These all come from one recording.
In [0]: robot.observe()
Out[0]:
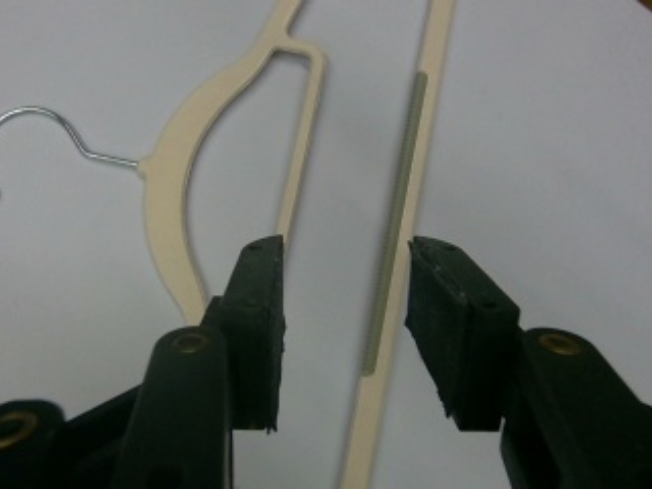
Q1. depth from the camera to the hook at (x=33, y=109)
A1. 20.7 centimetres.

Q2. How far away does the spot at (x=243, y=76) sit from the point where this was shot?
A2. 21.9 centimetres.

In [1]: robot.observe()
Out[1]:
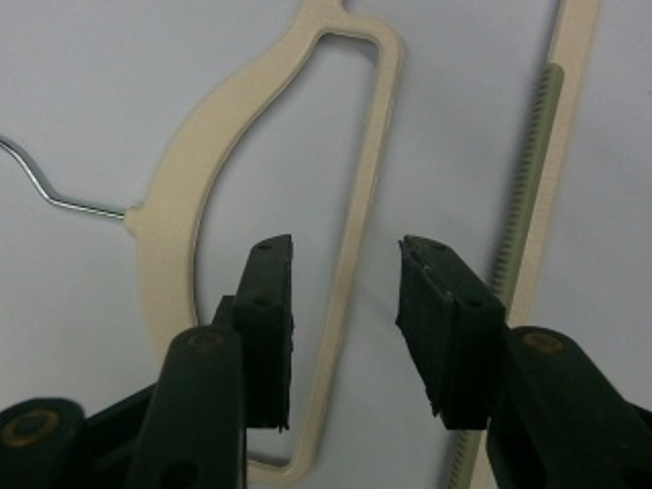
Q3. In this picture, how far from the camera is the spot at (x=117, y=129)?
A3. 14.6 centimetres.

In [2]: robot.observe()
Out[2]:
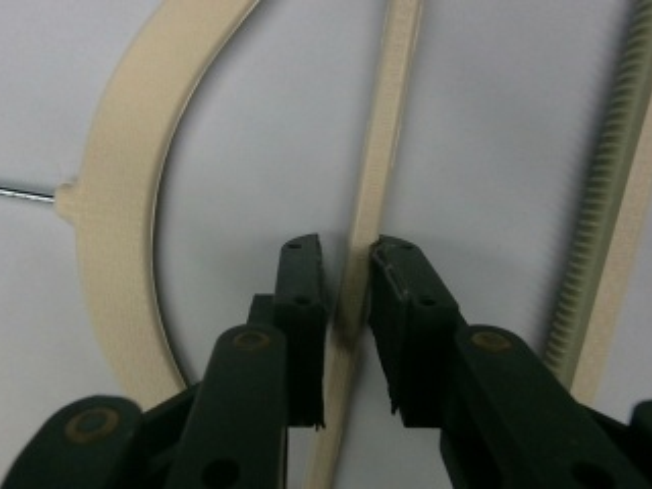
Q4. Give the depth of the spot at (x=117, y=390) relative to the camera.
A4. 11.4 centimetres.

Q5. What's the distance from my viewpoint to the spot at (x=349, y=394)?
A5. 11.3 centimetres.

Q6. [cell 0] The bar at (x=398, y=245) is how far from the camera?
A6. 21.8 centimetres.

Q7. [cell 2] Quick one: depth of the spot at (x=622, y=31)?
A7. 10.0 centimetres.

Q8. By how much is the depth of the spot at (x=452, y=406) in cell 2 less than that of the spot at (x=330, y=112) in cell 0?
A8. 15.6 centimetres.

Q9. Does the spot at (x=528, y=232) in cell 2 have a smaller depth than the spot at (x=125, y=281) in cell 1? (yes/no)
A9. Yes.

